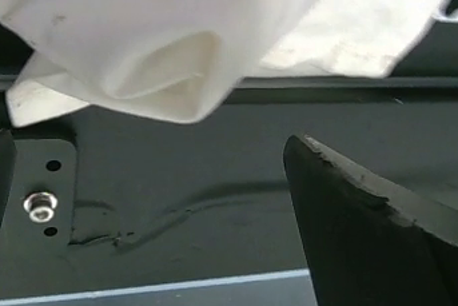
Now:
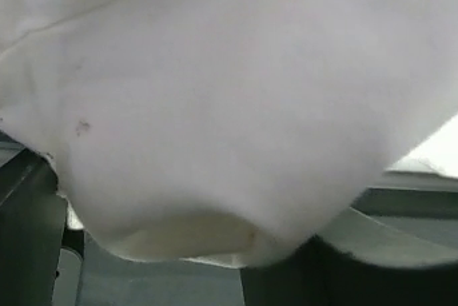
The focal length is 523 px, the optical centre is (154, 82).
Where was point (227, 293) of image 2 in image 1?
[188, 183]
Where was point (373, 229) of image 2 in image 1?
on the gripper
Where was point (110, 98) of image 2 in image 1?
out of view
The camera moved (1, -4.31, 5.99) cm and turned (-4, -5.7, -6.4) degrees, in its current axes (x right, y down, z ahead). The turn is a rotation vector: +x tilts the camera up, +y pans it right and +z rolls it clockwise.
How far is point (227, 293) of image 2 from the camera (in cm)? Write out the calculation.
Match in image 1: (188, 183)
Lens distortion: small
Without the rotation = (188, 183) rotated by (4, 5.7, 6.4) degrees = (230, 153)
Disparity in y = 153 - 293 = -140 px
Pixels from centre = 153 - 82 = 71 px
Depth = (focal length * move down - pixels from centre * move ahead) / disparity = (523 * (-4.31) - 71 * 5.99) / (-140) = (-2254.13 - 425.29) / (-140) = -2679.42 / (-140) = 19.1 cm
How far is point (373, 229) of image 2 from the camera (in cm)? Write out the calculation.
Match in image 1: it moves with the camera, so can't triangulate
Depth by eye ≈ 8.3 cm
